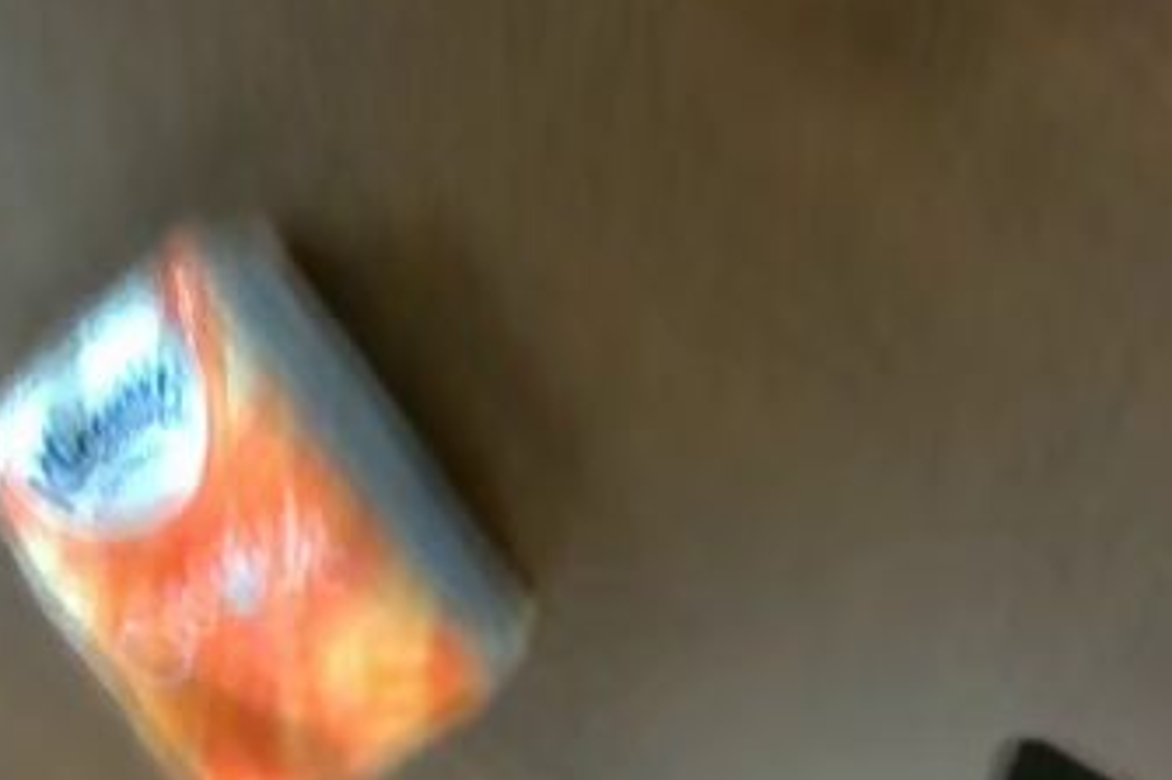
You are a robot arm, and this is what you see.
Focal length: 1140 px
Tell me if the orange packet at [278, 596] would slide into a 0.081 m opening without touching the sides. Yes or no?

Yes

